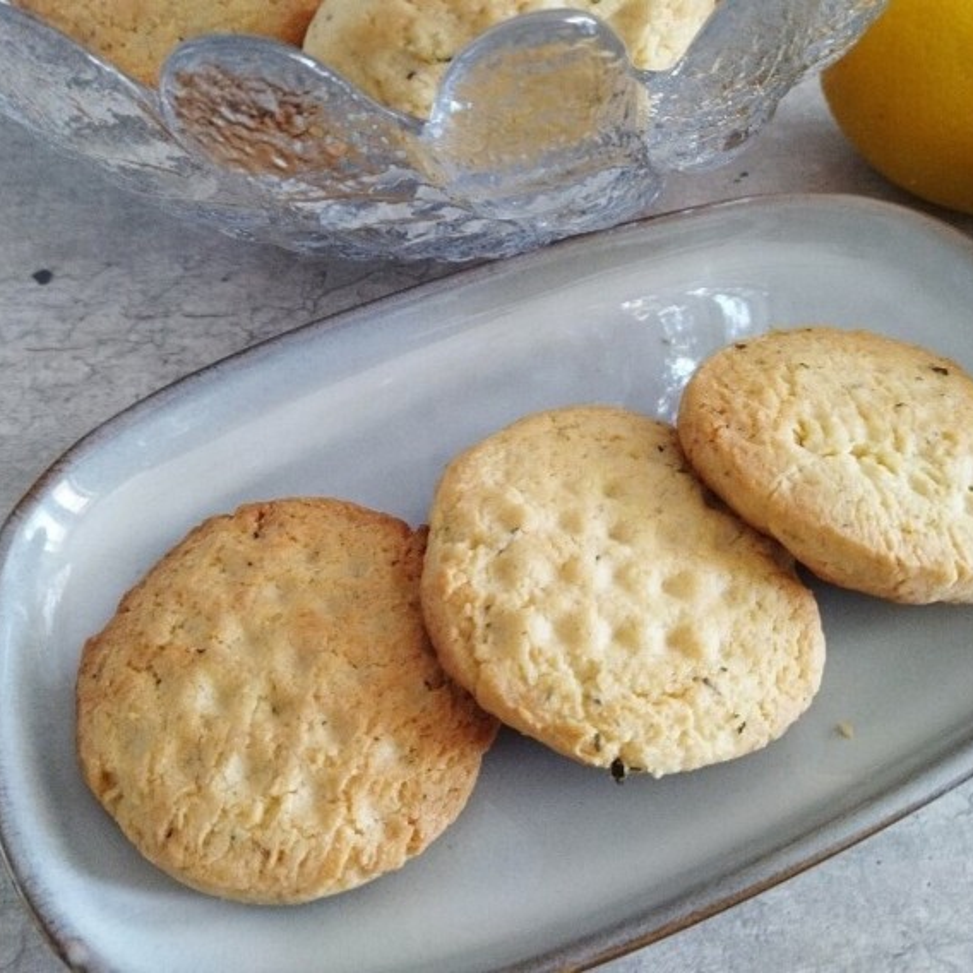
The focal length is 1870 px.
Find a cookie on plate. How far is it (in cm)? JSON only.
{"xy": [280, 704], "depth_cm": 28.8}
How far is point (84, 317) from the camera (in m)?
0.378
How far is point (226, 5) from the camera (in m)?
0.328
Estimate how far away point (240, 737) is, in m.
0.284
